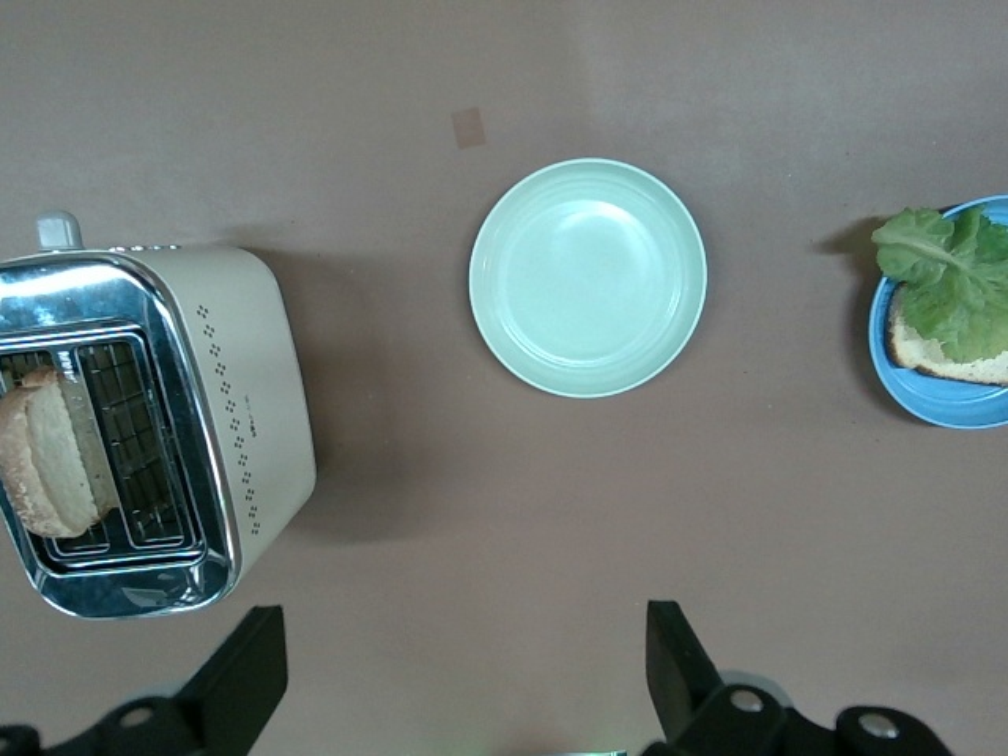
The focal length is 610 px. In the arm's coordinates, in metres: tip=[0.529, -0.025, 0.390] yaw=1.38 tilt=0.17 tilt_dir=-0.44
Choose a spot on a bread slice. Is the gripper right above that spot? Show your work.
Bread slice: pixel (51, 487)
Going straight down, the gripper lands at: (515, 344)
Gap right in the image ≈ -0.268 m
Gap up in the image ≈ -0.042 m
Image right, in the arm's axes = (cos(yaw), sin(yaw)) = (cos(1.38), sin(1.38)) = (0.190, 0.982)
Image up, in the arm's axes = (-sin(yaw), cos(yaw)) = (-0.982, 0.190)
Move = gap right × image right + gap up × image up = -0.268 × (0.190, 0.982) + (-0.042) × (-0.982, 0.190) = (-0.010, -0.271) m
New position = tip + move = (0.529, -0.025) + (-0.010, -0.271) = (0.519, -0.296) m
Length of the move = √((-0.010)² + (-0.271)²) = 0.271 m
Lined up (within 0.02 m)? 0.271 ≥ 0.02, so no
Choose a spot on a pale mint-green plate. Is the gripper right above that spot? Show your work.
Pale mint-green plate: pixel (589, 263)
Going straight down, the gripper lands at: (515, 344)
Gap right in the image ≈ 0.065 m
Gap up in the image ≈ 0.069 m
Image right, in the arm's axes = (cos(yaw), sin(yaw)) = (cos(1.38), sin(1.38)) = (0.190, 0.982)
Image up, in the arm's axes = (-sin(yaw), cos(yaw)) = (-0.982, 0.190)
Move = gap right × image right + gap up × image up = 0.065 × (0.190, 0.982) + 0.069 × (-0.982, 0.190) = (-0.055, 0.077) m
New position = tip + move = (0.529, -0.025) + (-0.055, 0.077) = (0.474, 0.052) m
Length of the move = √((-0.055)² + 0.077²) = 0.095 m
Lined up (within 0.02 m)? 0.095 ≥ 0.02, so no
